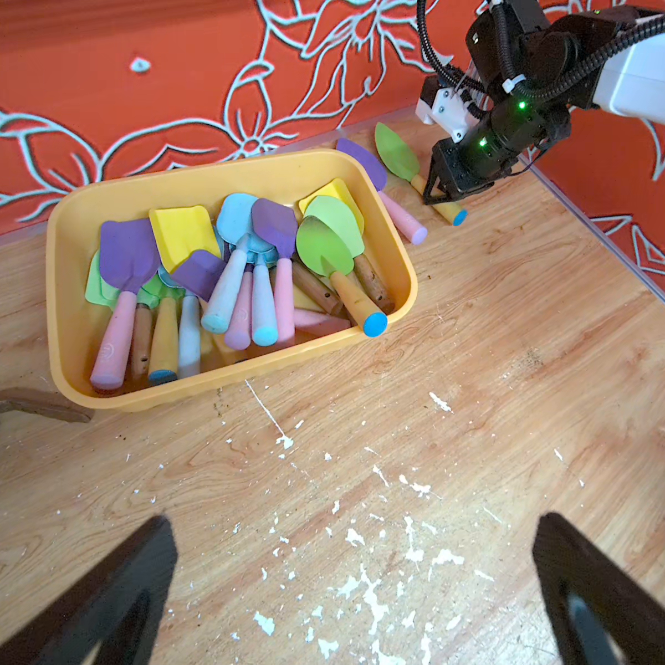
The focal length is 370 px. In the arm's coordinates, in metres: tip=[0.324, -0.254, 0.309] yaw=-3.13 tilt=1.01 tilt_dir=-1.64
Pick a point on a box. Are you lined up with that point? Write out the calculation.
Box: at (229, 166)
Going straight down, the gripper lands at: (310, 552)
Error right in the picture ~ -0.121 m
Error up in the picture ~ 0.371 m
Picture right, in the arm's axes = (cos(yaw), sin(yaw)) = (cos(-3.13), sin(-3.13)) = (-1.000, -0.012)
Picture up, in the arm's axes = (-sin(yaw), cos(yaw)) = (0.012, -1.000)
Move = error right * picture right + error up * picture up = -0.121 * (-1.000, -0.012) + 0.371 * (0.012, -1.000) = (0.125, -0.370) m
Goal = tip + move = (0.324, -0.254) + (0.125, -0.370) = (0.449, -0.624) m
Distance to move = sqrt(0.125**2 + (-0.370)**2) = 0.391 m
Lined up (within 0.02 m)? 0.391 >= 0.02, so no
